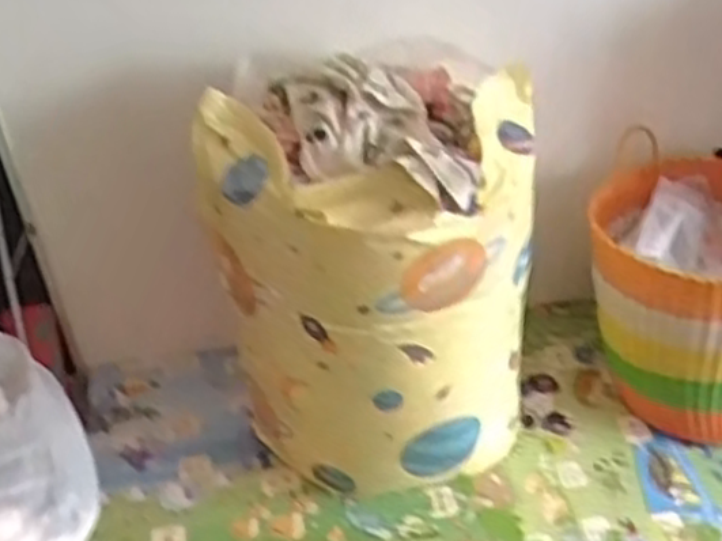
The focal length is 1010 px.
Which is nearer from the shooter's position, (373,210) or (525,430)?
(373,210)

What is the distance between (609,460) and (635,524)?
0.147m

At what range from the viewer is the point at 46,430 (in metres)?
1.474

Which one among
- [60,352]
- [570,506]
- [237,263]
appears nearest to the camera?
[237,263]

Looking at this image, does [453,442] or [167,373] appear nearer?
[453,442]

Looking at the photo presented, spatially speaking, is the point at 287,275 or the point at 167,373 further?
the point at 167,373

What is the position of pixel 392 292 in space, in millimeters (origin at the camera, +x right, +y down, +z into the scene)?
(45, 32, 1437)

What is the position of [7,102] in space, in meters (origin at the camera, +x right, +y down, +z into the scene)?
(-0.767, -0.365, 2.216)

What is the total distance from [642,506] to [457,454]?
327 mm

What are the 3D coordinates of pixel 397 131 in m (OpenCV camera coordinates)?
(0.055, -0.209, 1.514)

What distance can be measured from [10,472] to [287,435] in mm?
520

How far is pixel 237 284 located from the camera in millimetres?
1620

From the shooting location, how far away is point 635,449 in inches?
71.32

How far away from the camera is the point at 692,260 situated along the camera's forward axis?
1.776 m

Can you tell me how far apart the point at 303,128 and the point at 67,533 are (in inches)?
25.93

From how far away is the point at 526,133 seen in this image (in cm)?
155.3

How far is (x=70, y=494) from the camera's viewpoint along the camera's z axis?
1.395 m

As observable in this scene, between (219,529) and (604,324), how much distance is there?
2.690ft

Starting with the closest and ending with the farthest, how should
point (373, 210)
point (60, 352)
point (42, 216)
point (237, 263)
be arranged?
1. point (373, 210)
2. point (237, 263)
3. point (60, 352)
4. point (42, 216)

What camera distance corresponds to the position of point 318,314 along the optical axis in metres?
1.493

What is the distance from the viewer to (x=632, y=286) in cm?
170.6

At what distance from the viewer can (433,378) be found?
1575mm

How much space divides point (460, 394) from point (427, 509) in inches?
9.31
